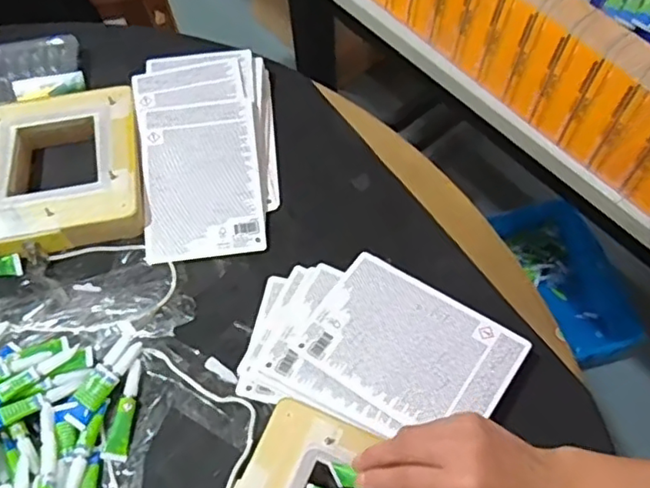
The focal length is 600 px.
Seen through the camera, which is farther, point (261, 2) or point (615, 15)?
point (261, 2)

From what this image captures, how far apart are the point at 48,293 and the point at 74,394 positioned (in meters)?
0.110

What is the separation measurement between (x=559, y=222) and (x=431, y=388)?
102.1 centimetres

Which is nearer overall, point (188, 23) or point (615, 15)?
point (615, 15)

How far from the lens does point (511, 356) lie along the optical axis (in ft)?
1.573

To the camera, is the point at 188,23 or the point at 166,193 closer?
the point at 166,193

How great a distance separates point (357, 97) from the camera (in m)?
1.670

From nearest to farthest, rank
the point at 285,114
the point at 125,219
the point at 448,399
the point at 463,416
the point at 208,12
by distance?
1. the point at 463,416
2. the point at 448,399
3. the point at 125,219
4. the point at 285,114
5. the point at 208,12

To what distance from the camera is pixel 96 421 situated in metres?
0.495

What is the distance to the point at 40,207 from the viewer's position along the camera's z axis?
563 mm

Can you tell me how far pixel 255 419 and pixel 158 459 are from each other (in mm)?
85

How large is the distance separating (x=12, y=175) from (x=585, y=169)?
1.869ft

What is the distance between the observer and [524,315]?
1.796 feet

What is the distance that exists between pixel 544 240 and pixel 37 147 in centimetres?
113.9

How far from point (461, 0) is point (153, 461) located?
537 mm

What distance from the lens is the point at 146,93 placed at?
2.069 feet

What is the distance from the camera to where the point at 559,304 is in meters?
1.370

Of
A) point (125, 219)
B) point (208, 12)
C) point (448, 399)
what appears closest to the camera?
point (448, 399)

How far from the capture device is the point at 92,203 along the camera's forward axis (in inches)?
22.24

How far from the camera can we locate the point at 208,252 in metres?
0.573

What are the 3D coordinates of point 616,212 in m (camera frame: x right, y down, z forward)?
(0.290, -0.032, 0.590)

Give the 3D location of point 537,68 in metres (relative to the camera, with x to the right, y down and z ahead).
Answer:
(0.210, -0.173, 0.588)

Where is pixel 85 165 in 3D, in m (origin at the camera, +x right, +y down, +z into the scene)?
(-0.241, -0.079, 0.600)
